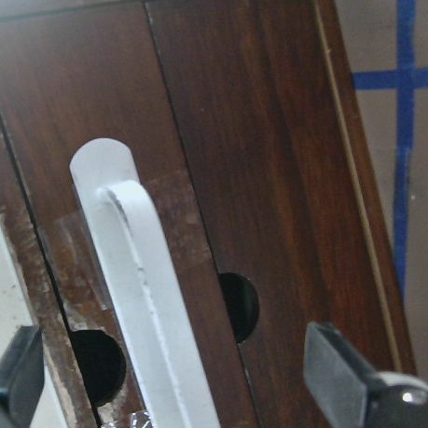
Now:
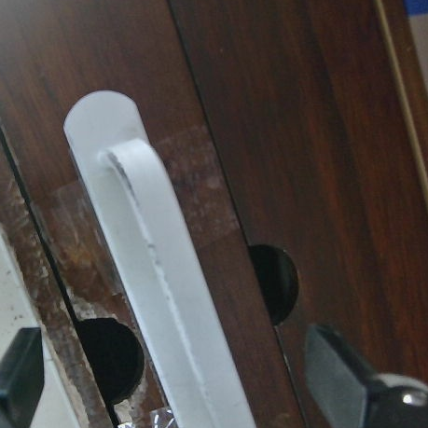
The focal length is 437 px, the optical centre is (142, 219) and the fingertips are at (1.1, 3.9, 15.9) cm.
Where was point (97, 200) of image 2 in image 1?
[94, 228]
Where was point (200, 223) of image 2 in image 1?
[179, 252]
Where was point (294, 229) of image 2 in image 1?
[256, 261]
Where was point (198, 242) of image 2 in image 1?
[177, 268]
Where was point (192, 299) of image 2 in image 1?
[172, 315]
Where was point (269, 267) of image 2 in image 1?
[234, 293]
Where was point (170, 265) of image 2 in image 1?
[155, 285]
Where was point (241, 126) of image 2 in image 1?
[216, 172]
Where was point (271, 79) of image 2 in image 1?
[242, 135]
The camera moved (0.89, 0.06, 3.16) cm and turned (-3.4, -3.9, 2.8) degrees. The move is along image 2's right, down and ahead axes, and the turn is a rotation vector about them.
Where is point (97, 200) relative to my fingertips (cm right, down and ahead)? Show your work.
In image 1: (94, 228)
Lens distortion: small
With the camera's turn undone = (94, 228) rotated by (3.4, 3.9, -2.8) degrees = (124, 204)
Shift in x = 124 - 97 = 27 px
Pixels from centre = 124 - 142 = -18 px
Depth = (focal length * move right - pixels from centre * move ahead) / shift = (437 * 0.89 - (-18) * 3.16) / 27 = (388.93 - (-56.88)) / 27 = 445.81 / 27 = 16.5 cm
Right of the camera = (x - centre x) * depth / focal length = (97 - 142) * 16.5 / 437 = -1.7 cm
Down from the camera = (y - centre y) * depth / focal length = (200 - 219) * 16.5 / 437 = -0.7 cm
Offset = (right, down, depth) - fingertips = (-1.7, -0.7, 16.5) - (1.1, 3.9, 15.9) = (-2.8, -4.6, 0.6) cm
Between the fingers? no
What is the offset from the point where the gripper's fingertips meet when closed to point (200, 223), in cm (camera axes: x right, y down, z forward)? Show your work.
In image 1: (179, 252)
Lens distortion: small
With the camera's turn undone = (179, 252) rotated by (3.4, 3.9, -2.8) degrees = (210, 224)
Shift in x = 210 - 200 = 10 px
Pixels from centre = 210 - 142 = 68 px
Depth = (focal length * move right - pixels from centre * move ahead) / shift = (437 * 0.89 - 68 * 3.16) / 10 = (388.93 - 214.88) / 10 = 174.05 / 10 = 17.4 cm
Right of the camera = (x - centre x) * depth / focal length = (200 - 142) * 17.4 / 437 = 2.3 cm
Down from the camera = (y - centre y) * depth / focal length = (223 - 219) * 17.4 / 437 = 0.2 cm
Offset = (right, down, depth) - fingertips = (2.3, 0.2, 17.4) - (1.1, 3.9, 15.9) = (1.2, -3.7, 1.5) cm
Between the fingers? no
